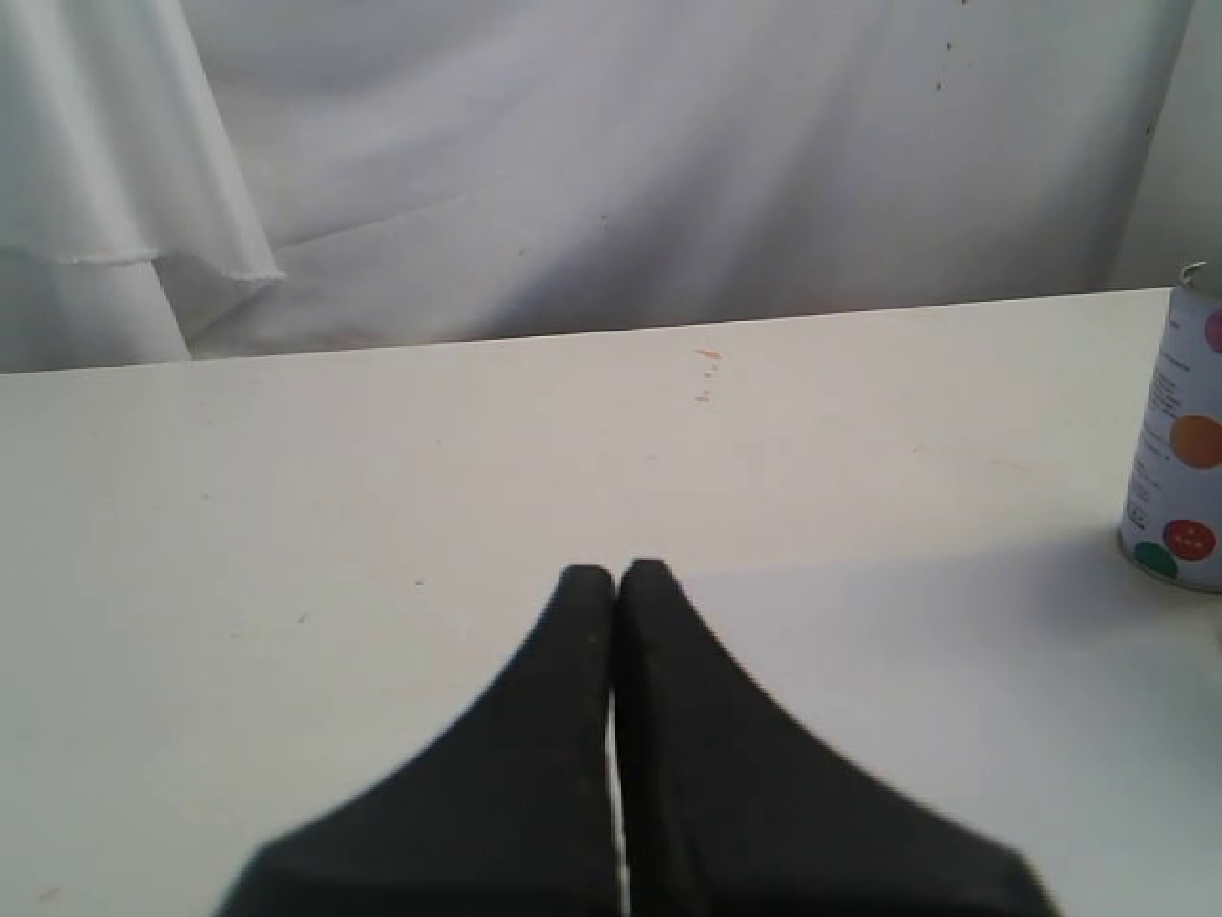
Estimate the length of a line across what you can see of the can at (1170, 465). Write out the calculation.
Actual size ≈ 12.5 cm
Edge pixels: (1170, 302), (1170, 579)
Apparent size = 579 - 302 = 277 px
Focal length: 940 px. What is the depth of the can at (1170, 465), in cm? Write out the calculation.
Distance = focal length × actual size / apparent size = 940 × 12.5 / 277 = 42.4 cm
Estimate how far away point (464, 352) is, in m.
0.701
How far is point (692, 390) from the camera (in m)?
0.623
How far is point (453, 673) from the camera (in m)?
0.400
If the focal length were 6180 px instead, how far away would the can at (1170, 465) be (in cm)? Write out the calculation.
Distance = focal length × actual size / apparent size = 6180 × 12.5 / 277 = 278.9 cm
